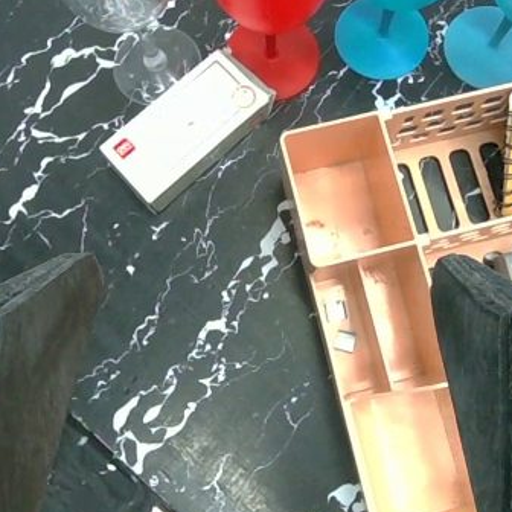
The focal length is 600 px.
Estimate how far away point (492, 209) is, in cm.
43.5
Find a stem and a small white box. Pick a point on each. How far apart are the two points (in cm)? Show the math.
Stem: pixel (502, 31), depth ≈ 44.7 cm
Small white box: pixel (208, 112), depth ≈ 42.1 cm
Difference across the image ≈ 22.5 cm
Depth difference = 44.7 − 42.1 = 2.6 cm
Straight-line distance = √(difference across the image² + depth difference²) = √(22.5² + 2.6²) = 22.6 cm
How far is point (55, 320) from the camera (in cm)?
12.5
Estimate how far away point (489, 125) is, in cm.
44.3
